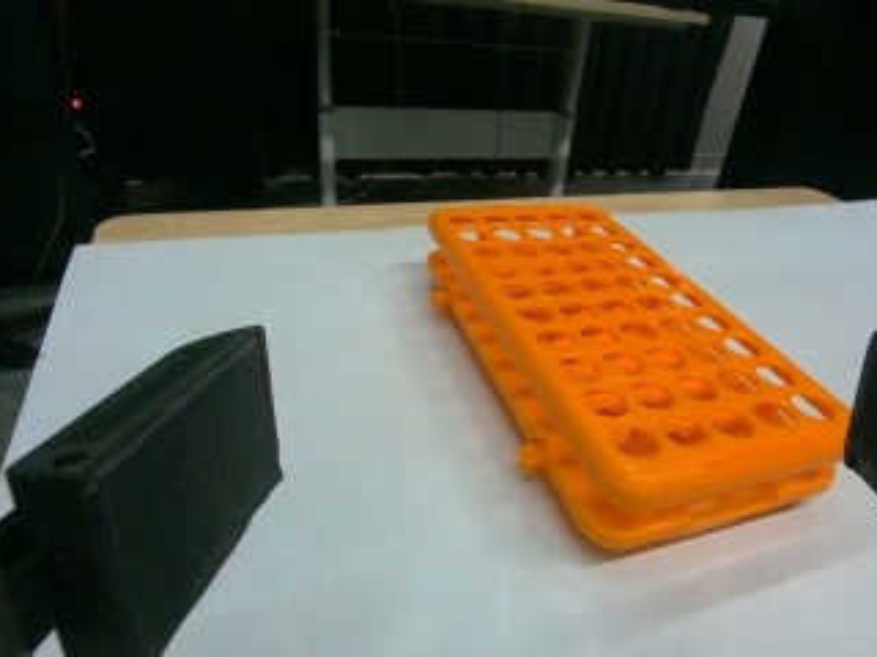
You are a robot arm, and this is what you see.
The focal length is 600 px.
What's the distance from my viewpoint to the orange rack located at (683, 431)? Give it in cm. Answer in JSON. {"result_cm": 23.5}
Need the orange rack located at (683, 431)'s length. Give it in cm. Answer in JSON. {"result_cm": 22.4}
